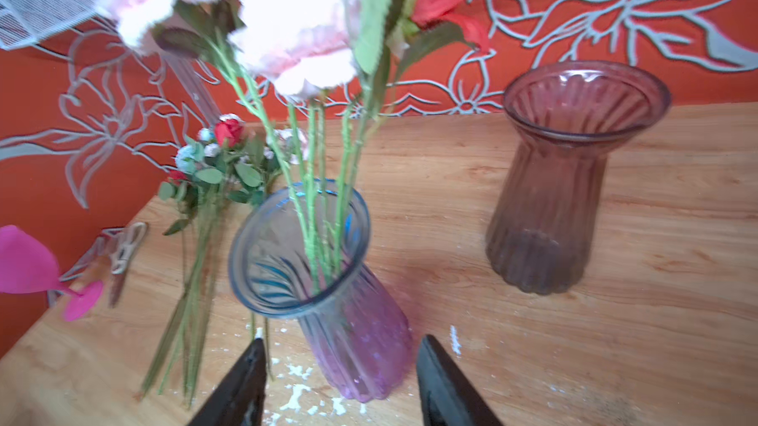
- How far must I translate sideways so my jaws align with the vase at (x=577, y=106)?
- That's 19.9 centimetres right.
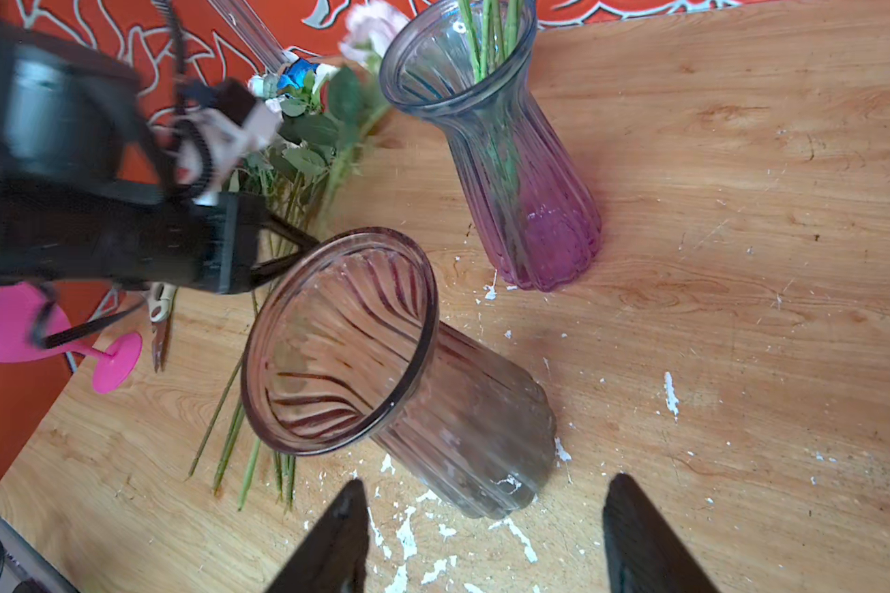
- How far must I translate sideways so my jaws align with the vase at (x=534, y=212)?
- That's 3.1 centimetres right.
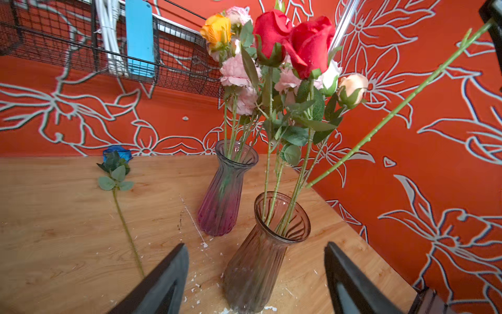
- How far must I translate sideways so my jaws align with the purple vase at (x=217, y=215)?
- That's 9.0 centimetres left.
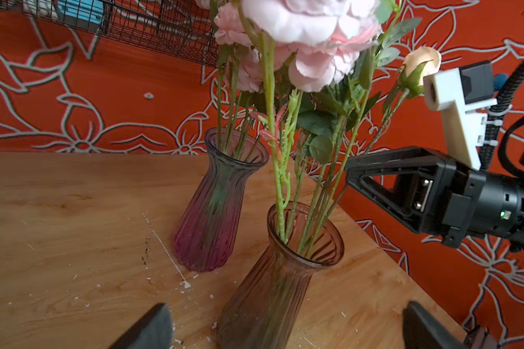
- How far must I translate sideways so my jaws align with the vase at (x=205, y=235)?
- That's 12.7 centimetres left.
